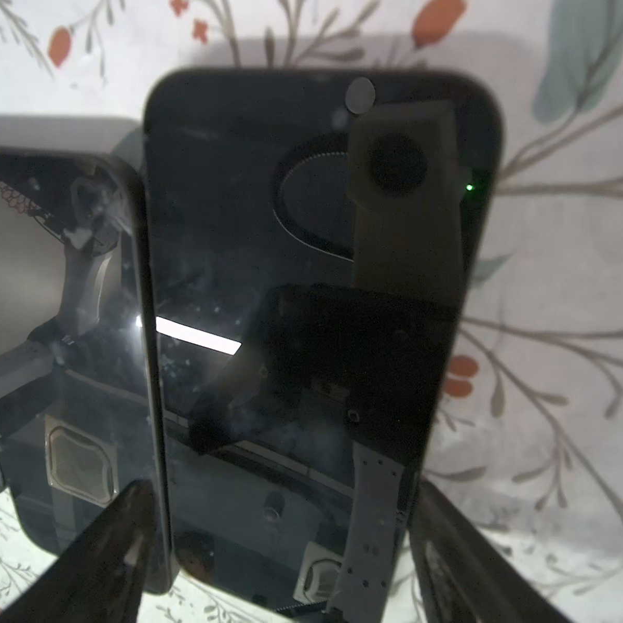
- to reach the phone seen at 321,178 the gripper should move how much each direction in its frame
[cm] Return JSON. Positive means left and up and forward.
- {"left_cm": -0.9, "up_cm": 7.7, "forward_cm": 0.9}
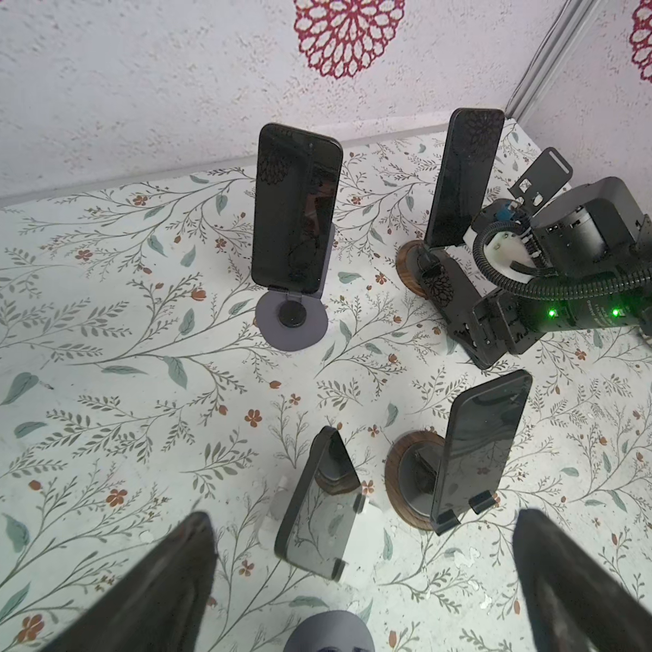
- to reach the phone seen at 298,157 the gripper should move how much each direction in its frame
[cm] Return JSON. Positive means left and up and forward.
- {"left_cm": 5.7, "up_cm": 6.6, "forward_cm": 27.9}
